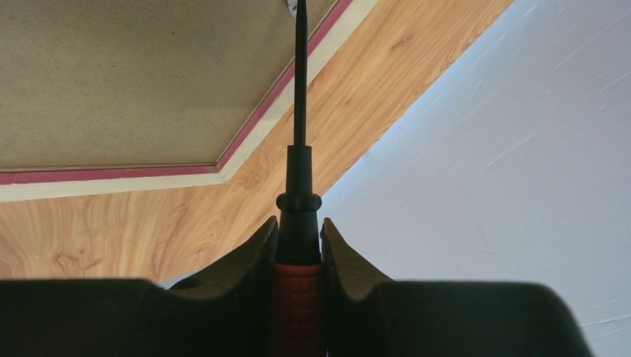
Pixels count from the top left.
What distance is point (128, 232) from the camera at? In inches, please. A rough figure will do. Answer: 10 in.
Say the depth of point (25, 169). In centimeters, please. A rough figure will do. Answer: About 14 cm.
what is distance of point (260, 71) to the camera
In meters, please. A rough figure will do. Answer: Estimated at 0.16 m.
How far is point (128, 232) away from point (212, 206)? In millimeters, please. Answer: Approximately 70 mm.
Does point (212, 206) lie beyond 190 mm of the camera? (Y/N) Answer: Y
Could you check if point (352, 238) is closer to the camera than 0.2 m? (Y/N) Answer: N
